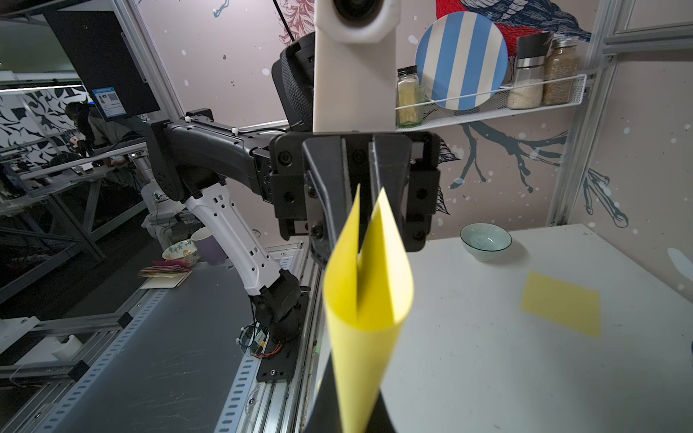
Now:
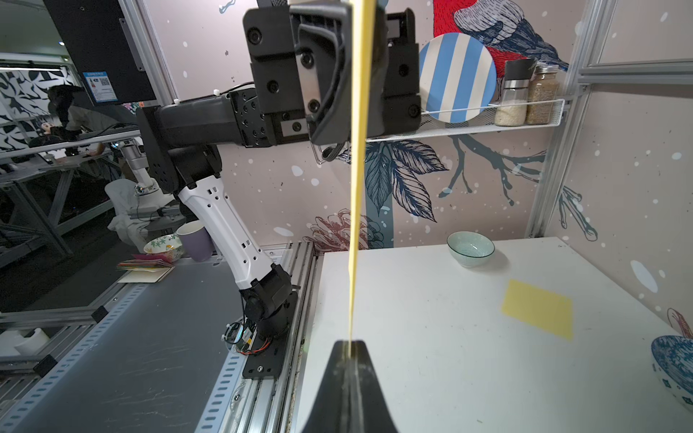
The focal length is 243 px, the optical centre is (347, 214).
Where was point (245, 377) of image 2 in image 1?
[259, 380]
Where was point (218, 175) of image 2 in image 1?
[223, 182]
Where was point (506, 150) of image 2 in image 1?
[523, 134]
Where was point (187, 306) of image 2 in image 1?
[203, 310]
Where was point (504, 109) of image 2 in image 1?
[518, 90]
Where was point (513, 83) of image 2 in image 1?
[527, 62]
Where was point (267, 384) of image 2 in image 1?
[281, 387]
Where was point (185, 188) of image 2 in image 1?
[191, 198]
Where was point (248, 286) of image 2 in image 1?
[257, 293]
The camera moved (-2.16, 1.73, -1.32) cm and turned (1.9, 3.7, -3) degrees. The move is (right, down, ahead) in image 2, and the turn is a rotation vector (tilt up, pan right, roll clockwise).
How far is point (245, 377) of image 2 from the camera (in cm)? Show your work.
Match in image 1: (259, 380)
Lens distortion: small, but non-square pixels can throw off triangulation
Depth by eye ~ 45.0 cm
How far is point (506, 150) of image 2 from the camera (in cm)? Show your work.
Match in image 1: (523, 134)
Lens distortion: small
Corrected for the turn = (523, 134) rotated by (-1.9, -3.7, 3) degrees = (502, 154)
Disparity in x = 502 - 506 = -4 px, too small to triangulate
Depth by eye ~ 69.7 cm
